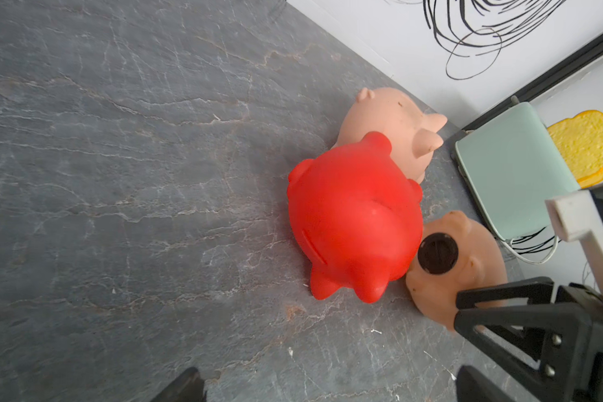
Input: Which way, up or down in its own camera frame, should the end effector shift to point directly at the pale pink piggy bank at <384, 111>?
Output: up
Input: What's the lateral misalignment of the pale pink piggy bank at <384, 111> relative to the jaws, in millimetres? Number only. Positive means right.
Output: 58
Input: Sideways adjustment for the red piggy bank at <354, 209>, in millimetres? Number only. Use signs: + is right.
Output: 18
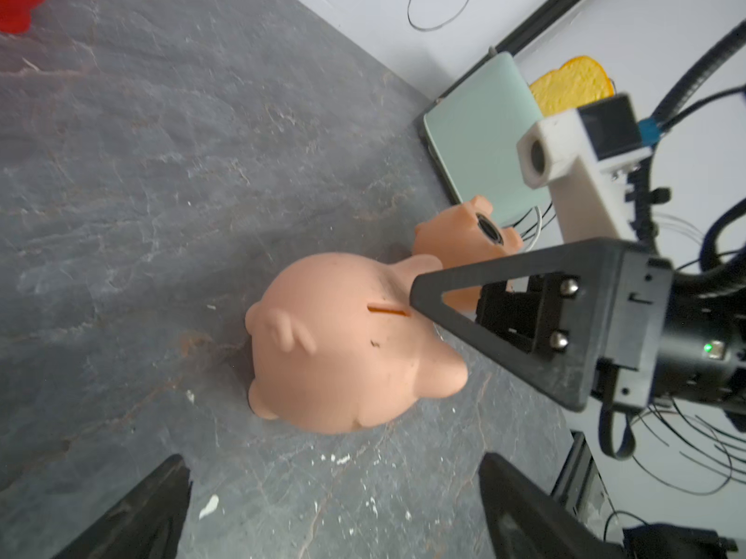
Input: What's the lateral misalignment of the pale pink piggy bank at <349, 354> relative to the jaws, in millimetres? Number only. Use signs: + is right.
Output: 8
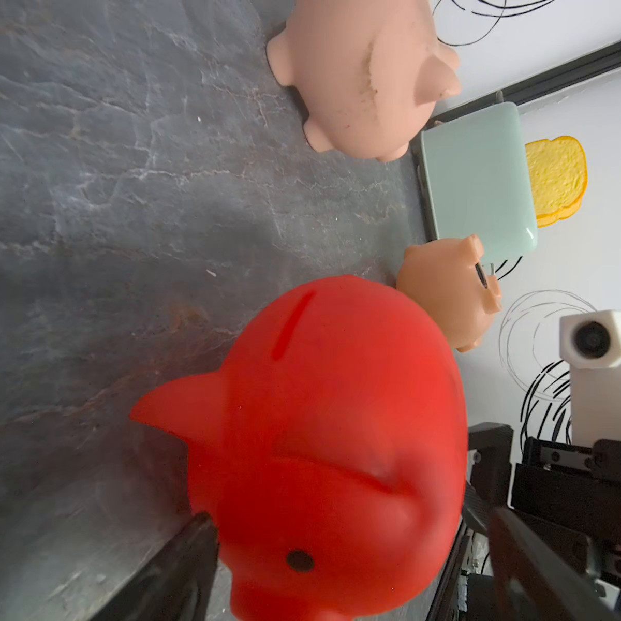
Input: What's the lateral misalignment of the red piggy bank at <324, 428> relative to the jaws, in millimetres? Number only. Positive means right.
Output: -7
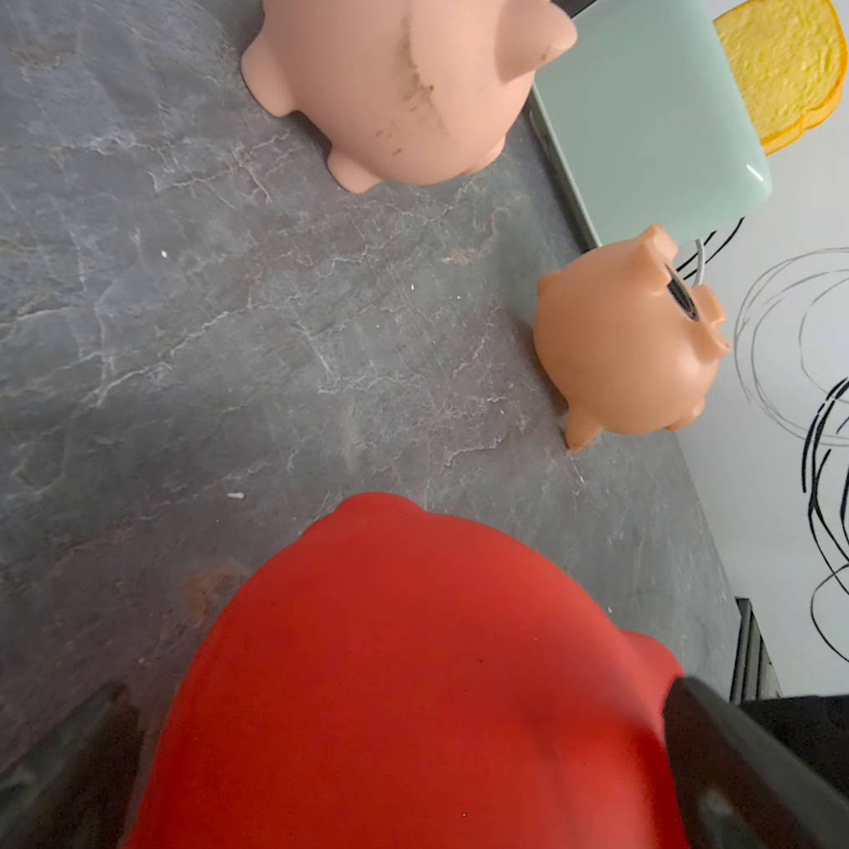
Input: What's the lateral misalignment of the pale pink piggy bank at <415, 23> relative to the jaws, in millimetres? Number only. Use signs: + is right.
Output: 7
